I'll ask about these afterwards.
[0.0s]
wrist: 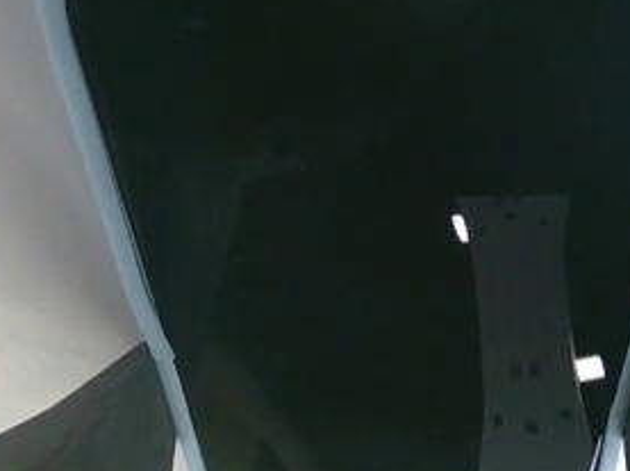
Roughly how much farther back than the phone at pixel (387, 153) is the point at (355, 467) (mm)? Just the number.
41
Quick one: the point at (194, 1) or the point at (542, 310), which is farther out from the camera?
point at (542, 310)
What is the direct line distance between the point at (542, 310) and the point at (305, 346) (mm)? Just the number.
35
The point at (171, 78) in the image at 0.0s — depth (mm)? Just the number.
103
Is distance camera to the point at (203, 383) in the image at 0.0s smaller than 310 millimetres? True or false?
True
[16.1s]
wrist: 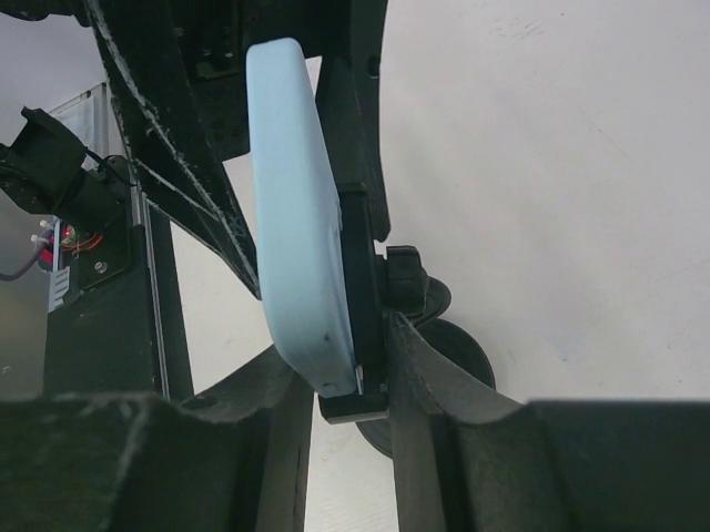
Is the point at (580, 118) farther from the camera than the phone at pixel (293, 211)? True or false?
True
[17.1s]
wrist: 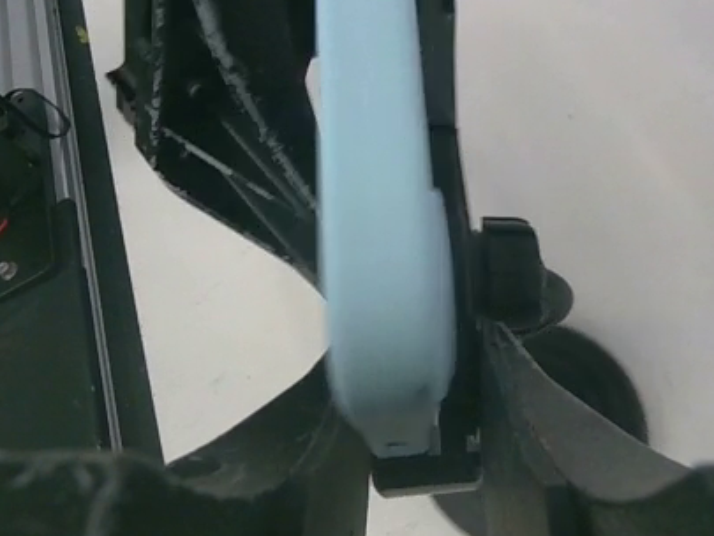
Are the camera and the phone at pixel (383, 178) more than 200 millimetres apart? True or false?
False
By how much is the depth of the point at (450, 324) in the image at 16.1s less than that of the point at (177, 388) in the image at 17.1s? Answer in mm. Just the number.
89
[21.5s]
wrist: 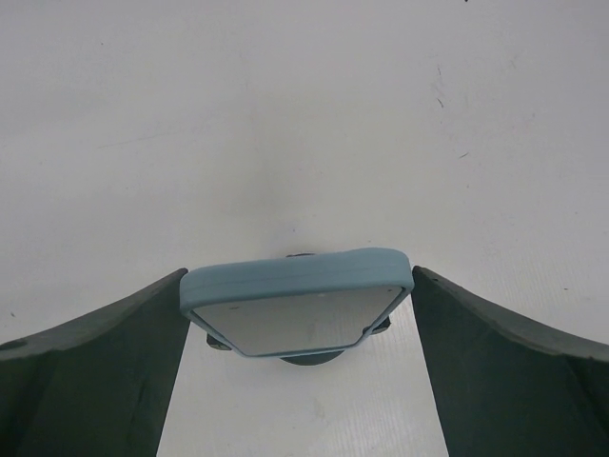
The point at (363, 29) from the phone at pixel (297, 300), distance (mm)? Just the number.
427
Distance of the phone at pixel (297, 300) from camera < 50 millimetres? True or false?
False
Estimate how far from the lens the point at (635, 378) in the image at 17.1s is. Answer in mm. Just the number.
324
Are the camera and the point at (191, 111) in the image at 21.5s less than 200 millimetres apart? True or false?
False
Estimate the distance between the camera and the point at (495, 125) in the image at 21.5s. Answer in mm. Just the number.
418
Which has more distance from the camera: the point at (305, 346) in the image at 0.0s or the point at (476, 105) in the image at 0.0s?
point at (305, 346) in the image at 0.0s
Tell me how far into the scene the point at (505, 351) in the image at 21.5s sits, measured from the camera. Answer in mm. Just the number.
80
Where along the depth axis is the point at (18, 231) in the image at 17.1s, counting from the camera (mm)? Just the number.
532
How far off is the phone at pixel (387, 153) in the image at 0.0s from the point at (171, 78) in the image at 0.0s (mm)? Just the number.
27
